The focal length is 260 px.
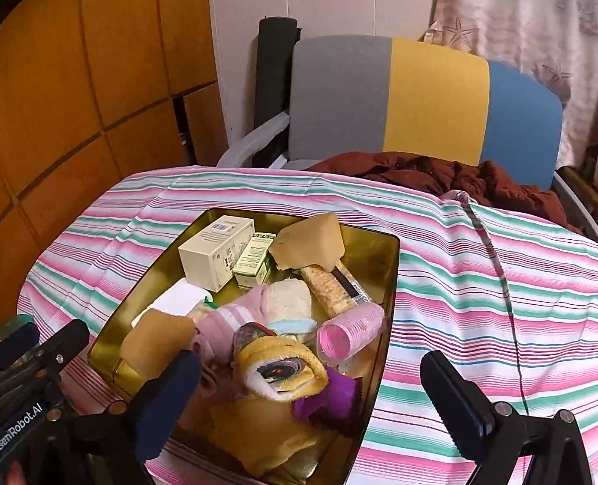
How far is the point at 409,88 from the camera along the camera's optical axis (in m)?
0.761

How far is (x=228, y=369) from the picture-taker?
19.3 cm

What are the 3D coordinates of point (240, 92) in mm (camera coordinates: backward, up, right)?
(-1223, 806, -312)

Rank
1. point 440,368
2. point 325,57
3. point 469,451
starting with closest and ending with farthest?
point 469,451
point 440,368
point 325,57

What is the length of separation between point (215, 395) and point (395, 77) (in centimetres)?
100.5

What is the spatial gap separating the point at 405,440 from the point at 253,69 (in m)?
1.460

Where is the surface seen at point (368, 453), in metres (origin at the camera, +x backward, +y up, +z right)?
(-0.160, -0.171, 0.056)

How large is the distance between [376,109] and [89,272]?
3.153ft

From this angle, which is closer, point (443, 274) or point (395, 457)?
point (395, 457)

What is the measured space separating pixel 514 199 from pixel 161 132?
123.8 centimetres

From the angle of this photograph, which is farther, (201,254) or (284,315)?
(201,254)

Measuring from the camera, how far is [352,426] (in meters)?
0.178

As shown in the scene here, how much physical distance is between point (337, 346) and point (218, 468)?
15.3cm

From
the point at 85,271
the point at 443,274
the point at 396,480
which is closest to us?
the point at 396,480

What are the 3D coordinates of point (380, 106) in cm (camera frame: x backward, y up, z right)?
(-83.0, 49.7, 28.4)

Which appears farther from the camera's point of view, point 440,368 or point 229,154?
point 229,154

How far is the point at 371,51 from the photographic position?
0.751 metres

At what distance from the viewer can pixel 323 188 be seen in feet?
1.526

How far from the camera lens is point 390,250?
11.81 inches

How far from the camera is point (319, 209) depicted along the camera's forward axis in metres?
0.422

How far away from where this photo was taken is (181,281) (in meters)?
0.305

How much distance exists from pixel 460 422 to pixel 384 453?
157mm

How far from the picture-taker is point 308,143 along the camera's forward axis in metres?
0.995
